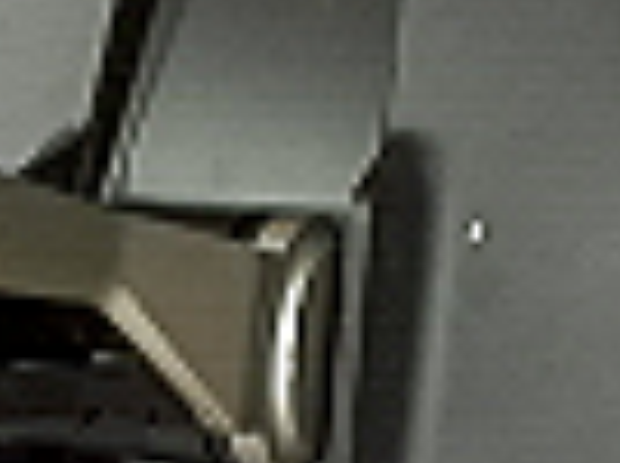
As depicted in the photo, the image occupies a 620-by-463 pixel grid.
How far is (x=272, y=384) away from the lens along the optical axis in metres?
0.365

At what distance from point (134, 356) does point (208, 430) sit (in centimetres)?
4.7

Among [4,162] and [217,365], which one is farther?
[4,162]

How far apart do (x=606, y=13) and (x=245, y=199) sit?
21.5cm

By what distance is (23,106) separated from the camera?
0.529m

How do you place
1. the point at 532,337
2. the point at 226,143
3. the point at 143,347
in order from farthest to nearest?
the point at 226,143 > the point at 532,337 > the point at 143,347

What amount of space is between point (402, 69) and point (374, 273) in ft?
0.355

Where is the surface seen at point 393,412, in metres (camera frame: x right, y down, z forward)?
(0.039, 0.083, 0.384)

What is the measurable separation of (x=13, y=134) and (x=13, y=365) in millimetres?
252

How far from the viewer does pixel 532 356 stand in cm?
37.4

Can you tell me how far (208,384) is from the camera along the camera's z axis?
1.128 feet

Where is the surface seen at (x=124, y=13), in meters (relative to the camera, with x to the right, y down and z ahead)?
(-0.114, -0.136, 0.528)

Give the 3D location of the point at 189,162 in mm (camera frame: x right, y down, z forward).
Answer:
(-70, -41, 499)

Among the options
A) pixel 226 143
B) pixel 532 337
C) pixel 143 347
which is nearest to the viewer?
pixel 143 347

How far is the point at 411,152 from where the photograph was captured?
41.4 centimetres

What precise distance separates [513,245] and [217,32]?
23.5 centimetres

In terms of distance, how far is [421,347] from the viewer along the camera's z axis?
38.8 centimetres

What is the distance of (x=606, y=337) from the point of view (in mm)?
366

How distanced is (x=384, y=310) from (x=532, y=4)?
0.564 feet

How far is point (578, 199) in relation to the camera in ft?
1.262

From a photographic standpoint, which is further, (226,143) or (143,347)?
(226,143)

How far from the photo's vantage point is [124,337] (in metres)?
0.336

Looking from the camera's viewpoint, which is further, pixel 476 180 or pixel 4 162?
pixel 4 162
